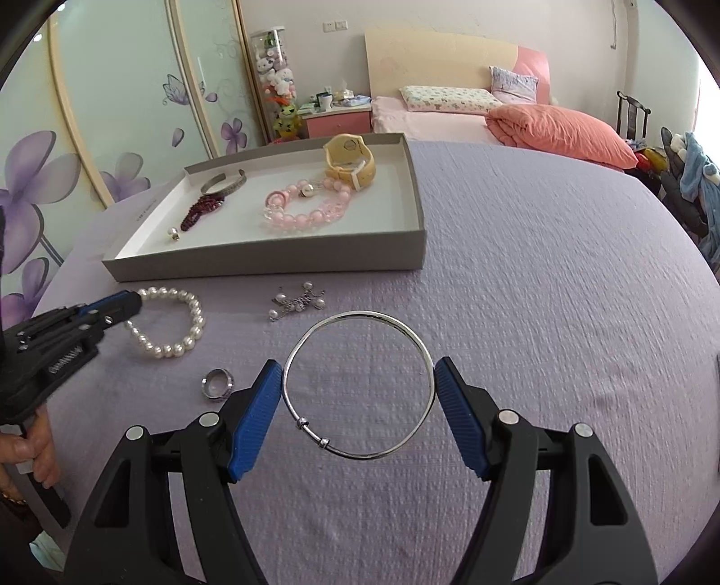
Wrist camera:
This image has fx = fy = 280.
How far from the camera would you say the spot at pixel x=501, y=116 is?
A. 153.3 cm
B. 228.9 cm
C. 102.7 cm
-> C
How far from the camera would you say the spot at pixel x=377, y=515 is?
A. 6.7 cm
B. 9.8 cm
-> B
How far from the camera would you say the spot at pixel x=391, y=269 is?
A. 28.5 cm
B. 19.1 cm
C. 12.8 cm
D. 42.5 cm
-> B
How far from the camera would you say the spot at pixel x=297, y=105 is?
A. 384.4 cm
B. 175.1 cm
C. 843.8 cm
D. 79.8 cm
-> B
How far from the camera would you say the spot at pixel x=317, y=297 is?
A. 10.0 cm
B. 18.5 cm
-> B
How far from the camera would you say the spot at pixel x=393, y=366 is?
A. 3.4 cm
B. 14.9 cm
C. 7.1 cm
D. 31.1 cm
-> B
